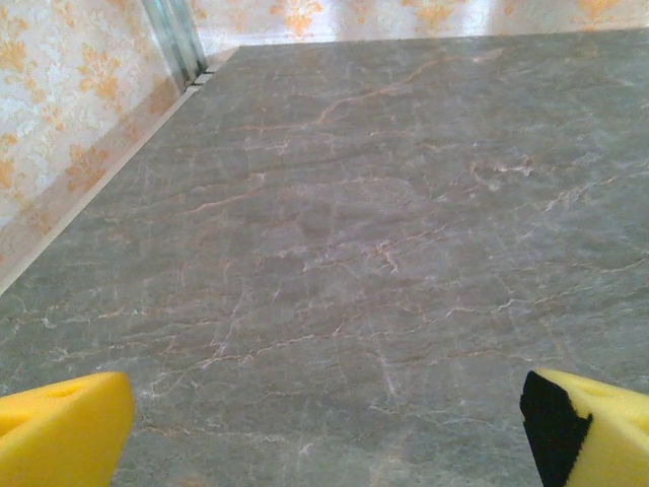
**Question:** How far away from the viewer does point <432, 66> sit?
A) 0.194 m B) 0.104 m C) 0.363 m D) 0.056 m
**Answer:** C

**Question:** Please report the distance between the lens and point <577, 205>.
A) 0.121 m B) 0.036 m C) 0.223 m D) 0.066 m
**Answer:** C

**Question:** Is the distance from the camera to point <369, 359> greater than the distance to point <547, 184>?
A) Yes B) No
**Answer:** B

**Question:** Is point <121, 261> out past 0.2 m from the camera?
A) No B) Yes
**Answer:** B

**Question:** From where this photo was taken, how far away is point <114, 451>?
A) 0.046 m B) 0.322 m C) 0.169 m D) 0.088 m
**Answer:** D

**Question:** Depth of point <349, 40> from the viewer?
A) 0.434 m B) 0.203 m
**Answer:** A

